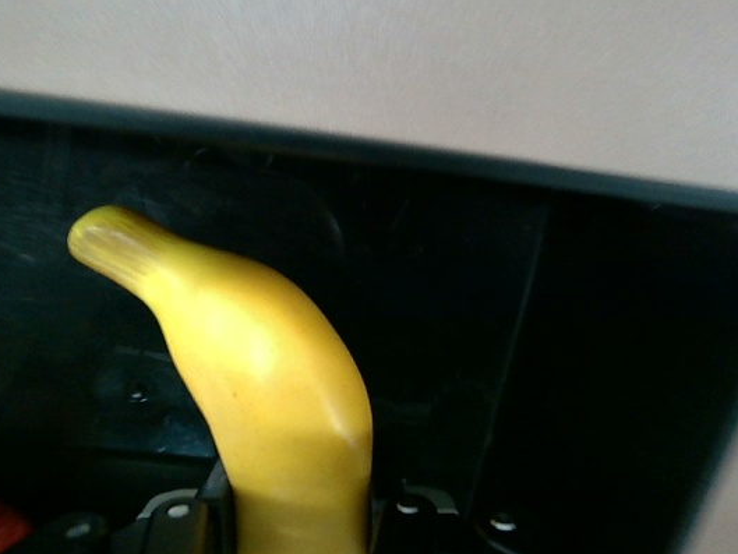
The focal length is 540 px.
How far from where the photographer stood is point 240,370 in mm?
122

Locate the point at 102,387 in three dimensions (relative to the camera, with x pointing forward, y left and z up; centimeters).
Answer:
(21.4, 10.8, -4.5)

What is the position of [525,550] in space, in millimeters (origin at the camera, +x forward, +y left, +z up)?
(103, -29, -51)

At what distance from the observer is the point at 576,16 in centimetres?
16.8

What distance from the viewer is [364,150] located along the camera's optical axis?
12.3 cm

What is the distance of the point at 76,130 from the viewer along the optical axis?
0.178m

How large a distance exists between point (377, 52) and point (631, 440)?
0.143 metres

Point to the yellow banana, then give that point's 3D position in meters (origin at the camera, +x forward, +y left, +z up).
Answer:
(255, 381), at (0.122, 0.026, -0.024)

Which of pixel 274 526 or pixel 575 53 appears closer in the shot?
pixel 274 526

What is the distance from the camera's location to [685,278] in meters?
0.157

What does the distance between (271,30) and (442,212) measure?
8.8cm

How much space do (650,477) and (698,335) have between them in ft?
0.144

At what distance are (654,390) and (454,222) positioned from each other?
0.086 metres

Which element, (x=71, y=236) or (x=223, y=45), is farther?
(x=223, y=45)

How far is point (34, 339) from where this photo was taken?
0.670ft

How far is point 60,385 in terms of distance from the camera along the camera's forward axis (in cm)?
21.2

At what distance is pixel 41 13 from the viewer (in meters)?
0.154

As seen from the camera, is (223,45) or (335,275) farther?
(335,275)
